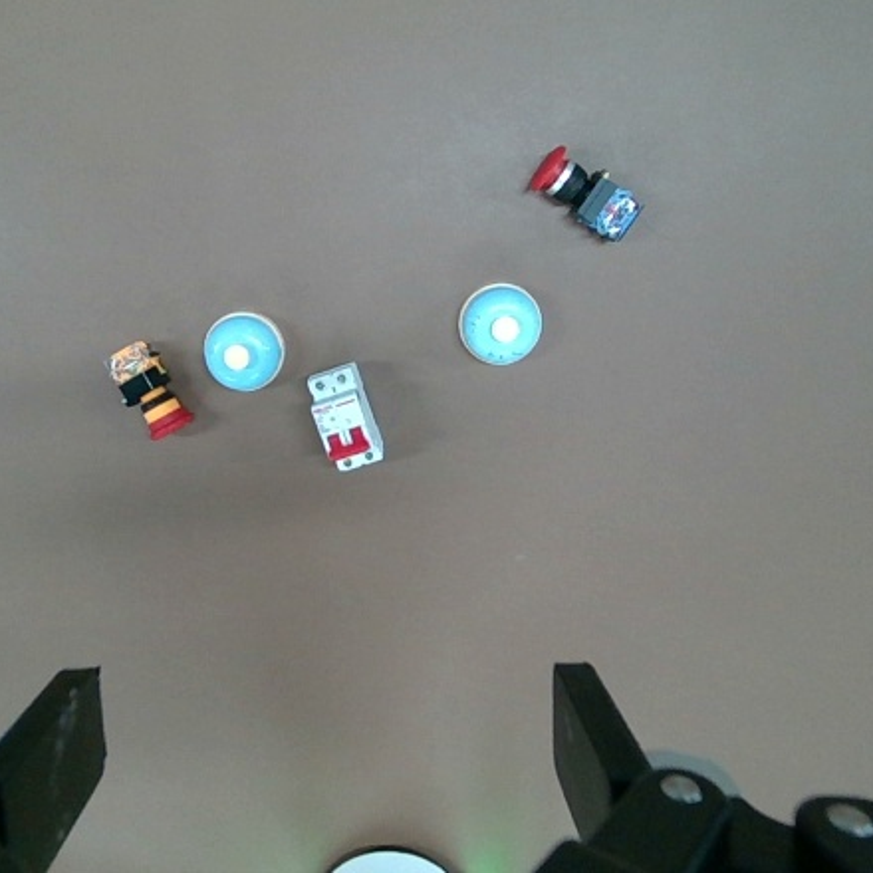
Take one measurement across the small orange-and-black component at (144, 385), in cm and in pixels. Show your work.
True size: about 7.8 cm
Edge pixels: (123, 348), (172, 434)
Size in pixels = sqrt((172 - 123)^2 + (434 - 348)^2) = 99 px
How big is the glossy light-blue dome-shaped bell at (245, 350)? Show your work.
True size: about 6.2 cm
Edge pixels: (245, 312), (245, 391)
Size in pixels = 391 - 312 = 79 px
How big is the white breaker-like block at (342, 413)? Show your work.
True size: about 7.5 cm
Edge pixels: (328, 372), (360, 465)
Size in pixels = sqrt((360 - 328)^2 + (465 - 372)^2) = 98 px
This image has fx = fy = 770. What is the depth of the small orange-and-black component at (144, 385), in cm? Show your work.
Depth = focal length * true size / size in pixels = 770 * 7.8 / 99 = 60.7 cm
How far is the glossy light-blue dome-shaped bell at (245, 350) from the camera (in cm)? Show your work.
Depth = focal length * true size / size in pixels = 770 * 6.2 / 79 = 60.4 cm
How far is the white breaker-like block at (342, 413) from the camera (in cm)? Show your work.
Depth = focal length * true size / size in pixels = 770 * 7.5 / 98 = 58.9 cm
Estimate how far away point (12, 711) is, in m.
0.706
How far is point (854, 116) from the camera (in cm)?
56.8
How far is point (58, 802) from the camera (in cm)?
13.0
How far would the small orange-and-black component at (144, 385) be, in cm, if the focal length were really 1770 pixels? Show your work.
Depth = focal length * true size / size in pixels = 1770 * 7.8 / 99 = 139.5 cm
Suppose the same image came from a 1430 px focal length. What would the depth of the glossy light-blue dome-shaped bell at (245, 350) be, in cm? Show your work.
Depth = focal length * true size / size in pixels = 1430 * 6.2 / 79 = 112.2 cm
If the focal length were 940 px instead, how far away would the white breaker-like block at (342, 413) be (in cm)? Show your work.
Depth = focal length * true size / size in pixels = 940 * 7.5 / 98 = 71.9 cm
